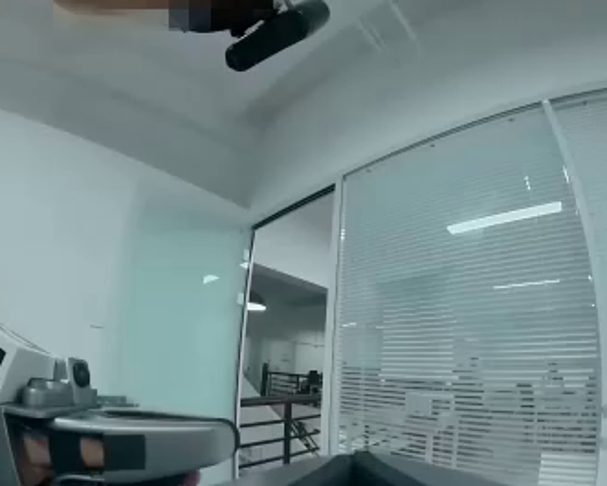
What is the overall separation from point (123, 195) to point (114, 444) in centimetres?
191.3

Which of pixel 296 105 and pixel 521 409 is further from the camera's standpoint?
pixel 296 105

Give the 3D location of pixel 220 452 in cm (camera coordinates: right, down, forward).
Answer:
(-5.2, 11.5, 12.9)

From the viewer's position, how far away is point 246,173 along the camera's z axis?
2.28 m

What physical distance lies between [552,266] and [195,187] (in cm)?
202.9

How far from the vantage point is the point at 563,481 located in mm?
383

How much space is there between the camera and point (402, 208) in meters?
1.19

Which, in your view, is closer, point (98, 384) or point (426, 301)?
point (426, 301)

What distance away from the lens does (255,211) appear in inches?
81.89

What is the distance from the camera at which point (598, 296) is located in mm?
538

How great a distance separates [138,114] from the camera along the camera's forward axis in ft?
6.21

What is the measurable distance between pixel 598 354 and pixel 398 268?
0.78m

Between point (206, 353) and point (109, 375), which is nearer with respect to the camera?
point (109, 375)

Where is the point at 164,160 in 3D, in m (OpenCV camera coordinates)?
(-0.955, -0.592, 1.915)

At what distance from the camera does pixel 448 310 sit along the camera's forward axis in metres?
0.88

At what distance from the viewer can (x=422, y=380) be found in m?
0.85

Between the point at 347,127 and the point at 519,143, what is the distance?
3.256ft

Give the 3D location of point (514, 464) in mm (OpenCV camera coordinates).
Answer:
(639, 648, 511)

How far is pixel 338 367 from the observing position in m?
1.14

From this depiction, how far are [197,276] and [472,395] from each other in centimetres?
168.3

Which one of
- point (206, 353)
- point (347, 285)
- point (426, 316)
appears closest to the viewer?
point (426, 316)

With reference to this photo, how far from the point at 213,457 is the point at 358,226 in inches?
50.31

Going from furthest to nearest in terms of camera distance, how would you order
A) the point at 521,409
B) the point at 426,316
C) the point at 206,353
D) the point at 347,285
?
1. the point at 206,353
2. the point at 347,285
3. the point at 426,316
4. the point at 521,409
